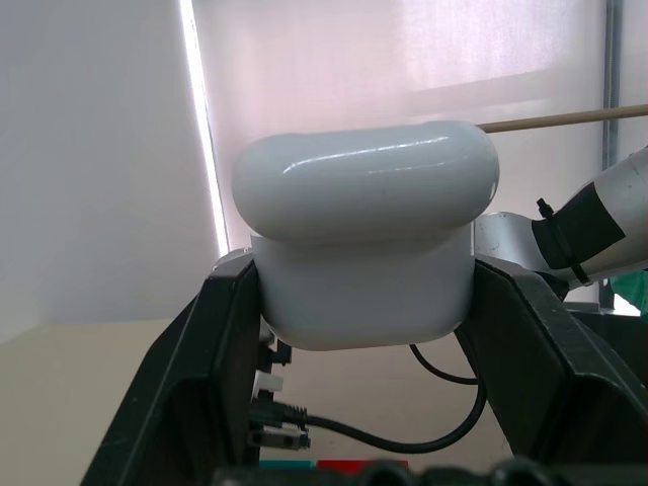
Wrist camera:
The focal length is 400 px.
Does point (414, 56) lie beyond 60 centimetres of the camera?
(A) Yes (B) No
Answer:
(A)
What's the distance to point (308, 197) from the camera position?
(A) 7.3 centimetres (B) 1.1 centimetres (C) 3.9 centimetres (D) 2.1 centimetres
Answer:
(A)
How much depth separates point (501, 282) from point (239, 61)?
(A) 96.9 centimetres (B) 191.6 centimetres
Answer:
(A)
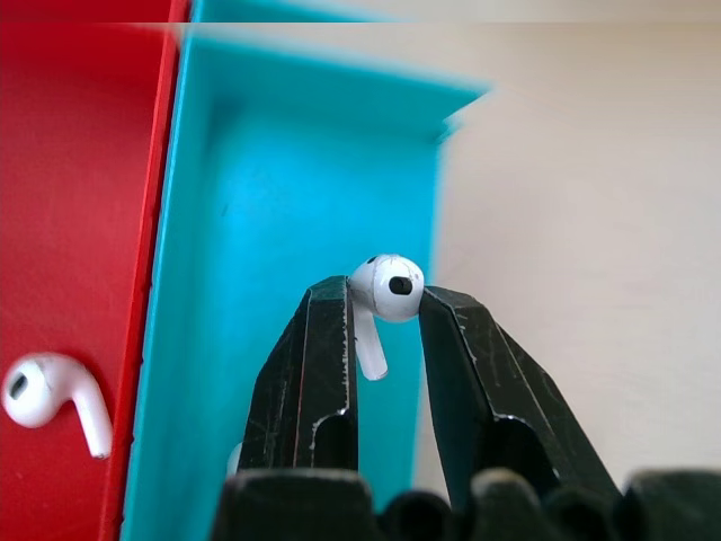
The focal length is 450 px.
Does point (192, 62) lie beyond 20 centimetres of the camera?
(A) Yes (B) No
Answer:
(B)
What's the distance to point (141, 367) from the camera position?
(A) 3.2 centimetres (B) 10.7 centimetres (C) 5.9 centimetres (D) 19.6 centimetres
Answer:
(B)
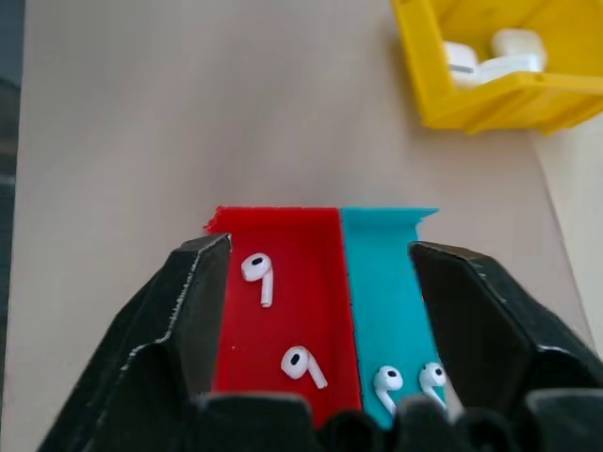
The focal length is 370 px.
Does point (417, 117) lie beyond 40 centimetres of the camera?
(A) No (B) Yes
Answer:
(A)
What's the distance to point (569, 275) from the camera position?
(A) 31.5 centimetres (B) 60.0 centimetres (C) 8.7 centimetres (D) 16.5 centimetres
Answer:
(A)
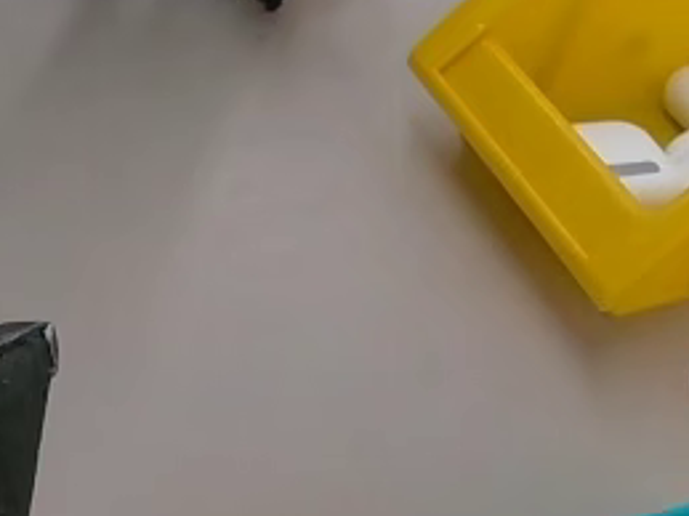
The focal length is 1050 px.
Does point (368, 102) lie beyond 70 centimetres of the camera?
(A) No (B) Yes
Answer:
(A)
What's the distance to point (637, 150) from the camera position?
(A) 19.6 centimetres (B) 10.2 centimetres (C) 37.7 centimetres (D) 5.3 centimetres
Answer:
(C)
